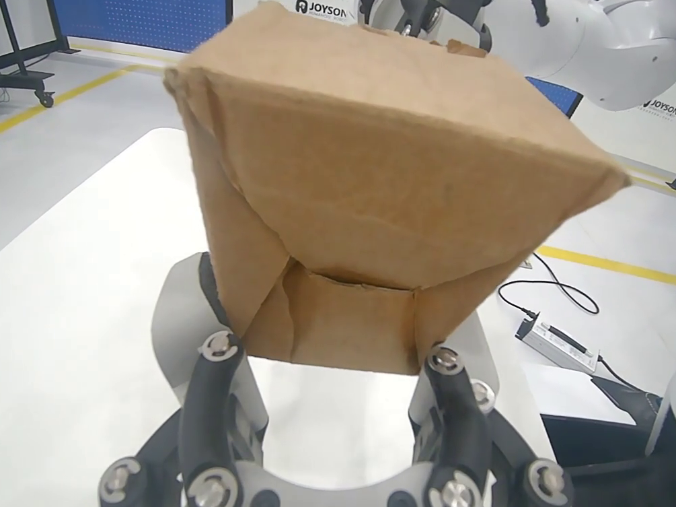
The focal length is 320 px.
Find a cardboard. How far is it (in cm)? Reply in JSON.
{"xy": [375, 178], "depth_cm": 5.5}
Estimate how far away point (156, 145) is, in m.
0.539
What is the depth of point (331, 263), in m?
0.074
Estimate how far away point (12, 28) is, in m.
2.008
